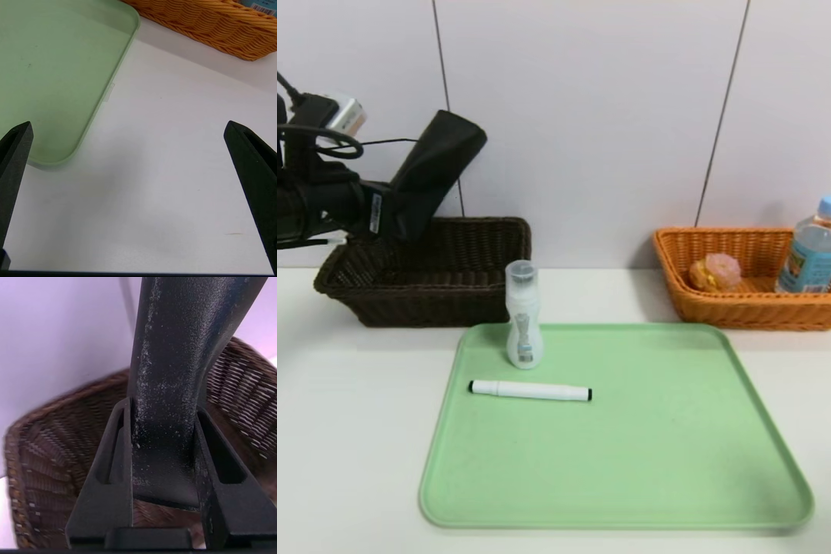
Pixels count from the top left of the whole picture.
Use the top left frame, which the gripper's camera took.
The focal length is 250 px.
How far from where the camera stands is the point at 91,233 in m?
0.25

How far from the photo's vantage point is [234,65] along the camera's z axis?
1.250 ft

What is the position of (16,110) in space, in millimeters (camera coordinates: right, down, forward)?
(-146, -33, 283)

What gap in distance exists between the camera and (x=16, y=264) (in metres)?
0.23

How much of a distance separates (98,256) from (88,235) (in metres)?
0.02

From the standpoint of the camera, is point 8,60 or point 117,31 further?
point 117,31

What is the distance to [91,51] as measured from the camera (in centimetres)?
33.6

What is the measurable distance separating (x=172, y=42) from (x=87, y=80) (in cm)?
14.4

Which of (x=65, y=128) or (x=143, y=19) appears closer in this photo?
(x=65, y=128)

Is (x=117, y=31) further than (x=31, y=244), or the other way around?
(x=117, y=31)

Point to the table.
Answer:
(165, 173)

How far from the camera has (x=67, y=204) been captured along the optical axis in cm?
25.9

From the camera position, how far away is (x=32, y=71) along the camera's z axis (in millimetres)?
306

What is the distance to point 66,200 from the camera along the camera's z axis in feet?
0.85

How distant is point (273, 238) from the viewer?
0.276 feet

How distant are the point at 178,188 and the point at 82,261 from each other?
13.1 centimetres

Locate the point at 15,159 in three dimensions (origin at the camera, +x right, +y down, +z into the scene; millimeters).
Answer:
(-46, 8, 89)

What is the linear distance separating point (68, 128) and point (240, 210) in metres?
0.22
